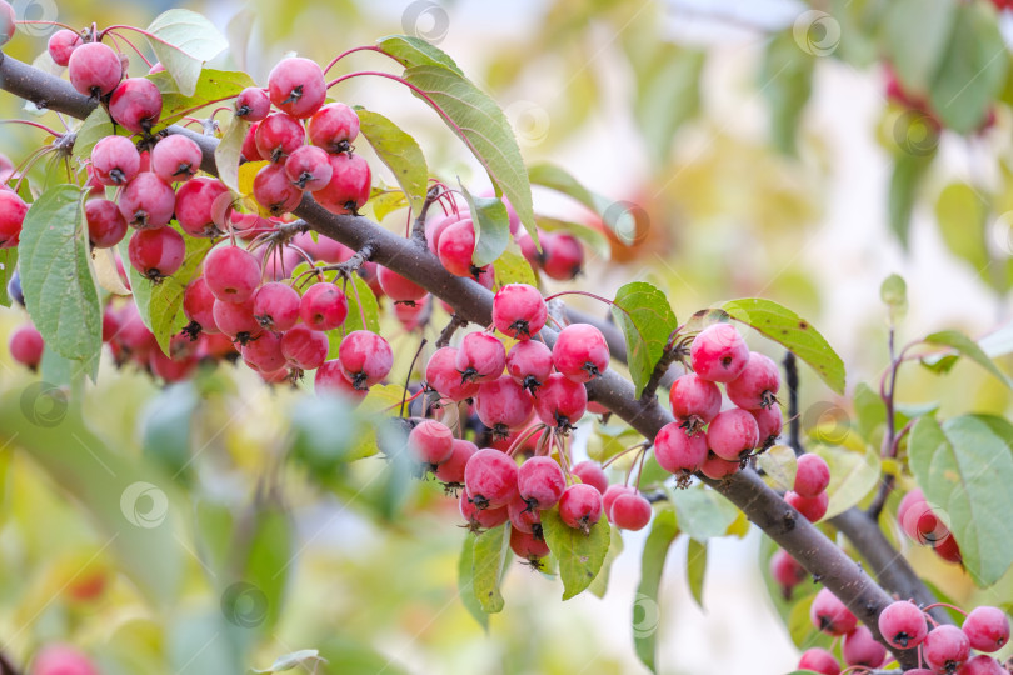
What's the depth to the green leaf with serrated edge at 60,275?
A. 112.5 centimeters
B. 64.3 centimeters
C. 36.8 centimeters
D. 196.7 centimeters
C.
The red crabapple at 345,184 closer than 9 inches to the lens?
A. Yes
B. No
B.
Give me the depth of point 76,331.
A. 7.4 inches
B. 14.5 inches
B.
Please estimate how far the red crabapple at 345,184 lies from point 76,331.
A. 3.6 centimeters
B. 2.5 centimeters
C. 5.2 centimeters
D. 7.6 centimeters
D.
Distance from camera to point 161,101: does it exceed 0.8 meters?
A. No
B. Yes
A.
